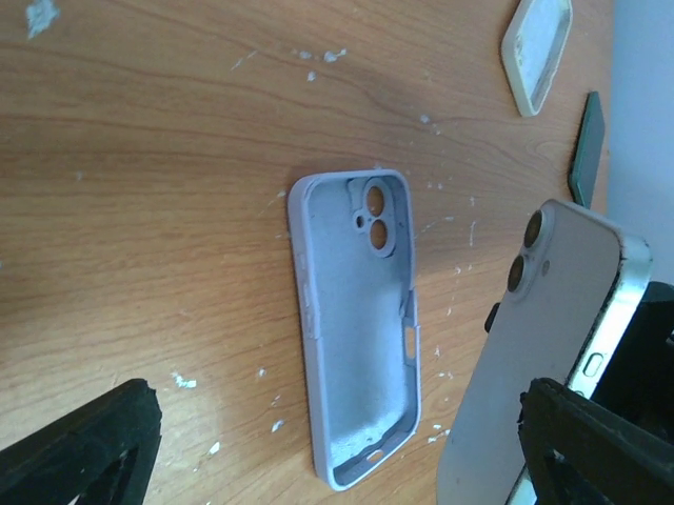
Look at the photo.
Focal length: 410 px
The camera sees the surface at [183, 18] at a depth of 140 mm.
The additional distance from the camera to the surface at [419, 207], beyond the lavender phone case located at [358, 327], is 39 mm.
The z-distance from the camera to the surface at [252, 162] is 163 mm.
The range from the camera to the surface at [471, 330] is 309 mm.
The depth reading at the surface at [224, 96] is 153 mm.
